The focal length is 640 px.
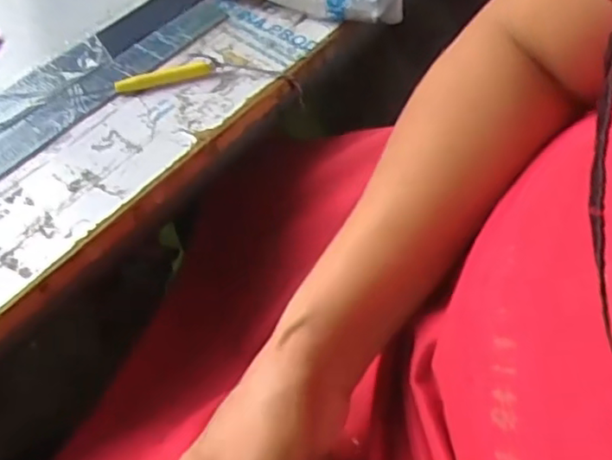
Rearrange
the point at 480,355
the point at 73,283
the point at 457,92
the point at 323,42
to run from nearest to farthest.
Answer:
the point at 480,355 < the point at 457,92 < the point at 73,283 < the point at 323,42

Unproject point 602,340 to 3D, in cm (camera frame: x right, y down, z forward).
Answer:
(11.0, 4.1, 23.8)

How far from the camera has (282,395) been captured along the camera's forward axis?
0.985 ft

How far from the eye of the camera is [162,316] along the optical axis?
483mm

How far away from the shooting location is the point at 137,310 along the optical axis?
0.470 metres

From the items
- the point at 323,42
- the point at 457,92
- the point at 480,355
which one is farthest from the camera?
the point at 323,42

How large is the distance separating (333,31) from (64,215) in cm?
26.8

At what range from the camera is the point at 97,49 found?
0.527 meters

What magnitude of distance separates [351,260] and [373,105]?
0.652m

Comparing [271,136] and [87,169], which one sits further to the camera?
[271,136]

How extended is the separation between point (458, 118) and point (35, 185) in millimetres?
288

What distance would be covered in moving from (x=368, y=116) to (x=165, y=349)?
578mm

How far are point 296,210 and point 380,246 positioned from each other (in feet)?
0.608

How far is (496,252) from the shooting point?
30.6cm

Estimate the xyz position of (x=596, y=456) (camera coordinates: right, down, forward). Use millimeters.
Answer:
(104, 81, 230)

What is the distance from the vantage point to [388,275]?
0.336 metres

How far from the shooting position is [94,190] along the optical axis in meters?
0.442

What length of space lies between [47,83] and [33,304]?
0.195m

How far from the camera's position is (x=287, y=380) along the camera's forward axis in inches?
11.93

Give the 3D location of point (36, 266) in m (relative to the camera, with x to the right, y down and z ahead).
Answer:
(-0.170, 0.023, 0.404)

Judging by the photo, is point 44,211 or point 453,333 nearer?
point 453,333

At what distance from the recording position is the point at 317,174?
1.670 feet
